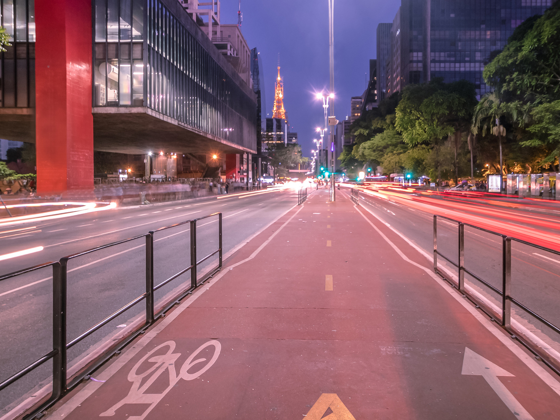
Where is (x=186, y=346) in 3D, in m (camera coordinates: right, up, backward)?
(-1.05, -1.58, -5.20)

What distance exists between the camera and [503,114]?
158 ft

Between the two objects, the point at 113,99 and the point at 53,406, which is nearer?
the point at 53,406

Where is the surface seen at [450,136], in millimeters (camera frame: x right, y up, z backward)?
(24384, 10411, -59043)

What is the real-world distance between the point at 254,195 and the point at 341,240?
155 ft

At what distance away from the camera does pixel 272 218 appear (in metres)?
22.6

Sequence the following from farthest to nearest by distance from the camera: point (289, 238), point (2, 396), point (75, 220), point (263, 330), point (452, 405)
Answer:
1. point (75, 220)
2. point (289, 238)
3. point (263, 330)
4. point (2, 396)
5. point (452, 405)

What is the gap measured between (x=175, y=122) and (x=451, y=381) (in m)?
45.1

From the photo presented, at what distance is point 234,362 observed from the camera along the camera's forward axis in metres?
4.67

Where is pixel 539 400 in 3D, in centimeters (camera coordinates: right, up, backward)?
(232, -170, -361)

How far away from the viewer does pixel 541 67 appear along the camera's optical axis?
39668 millimetres

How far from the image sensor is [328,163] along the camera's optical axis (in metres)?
55.5

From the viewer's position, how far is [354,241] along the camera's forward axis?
1356cm

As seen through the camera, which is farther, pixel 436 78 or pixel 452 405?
pixel 436 78

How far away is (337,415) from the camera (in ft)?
11.7

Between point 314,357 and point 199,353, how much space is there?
4.23ft

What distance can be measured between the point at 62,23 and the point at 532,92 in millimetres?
41521

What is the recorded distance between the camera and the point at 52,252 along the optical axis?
12721 mm

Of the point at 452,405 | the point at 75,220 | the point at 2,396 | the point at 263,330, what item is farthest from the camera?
the point at 75,220

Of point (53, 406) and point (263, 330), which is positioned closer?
point (53, 406)

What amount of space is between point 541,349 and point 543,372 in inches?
22.7

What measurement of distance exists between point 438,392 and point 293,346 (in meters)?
1.80

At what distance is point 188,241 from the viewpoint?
1450cm
